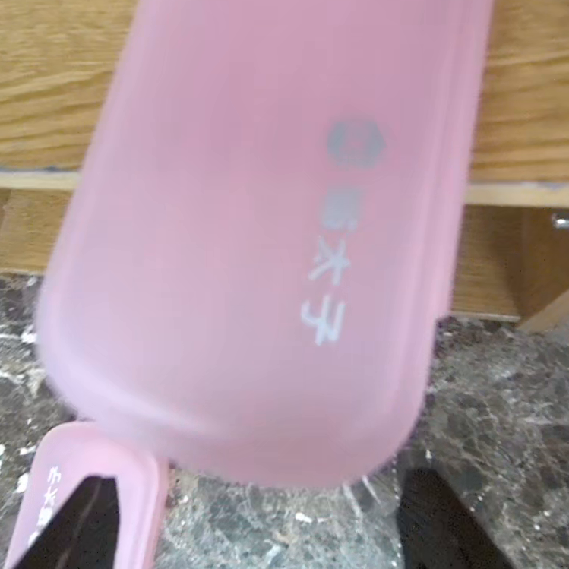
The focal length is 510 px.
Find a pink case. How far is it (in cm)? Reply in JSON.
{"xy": [246, 297], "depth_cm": 9.1}
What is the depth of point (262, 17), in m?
0.108
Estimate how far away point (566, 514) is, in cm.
22.2
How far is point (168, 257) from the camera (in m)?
0.097
